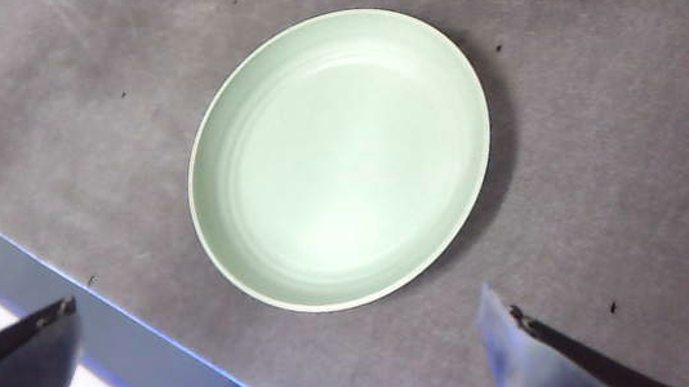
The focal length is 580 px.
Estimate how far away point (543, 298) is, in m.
0.305
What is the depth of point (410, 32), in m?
0.370
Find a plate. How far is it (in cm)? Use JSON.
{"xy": [338, 158], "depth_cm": 38.0}
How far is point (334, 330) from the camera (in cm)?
35.0
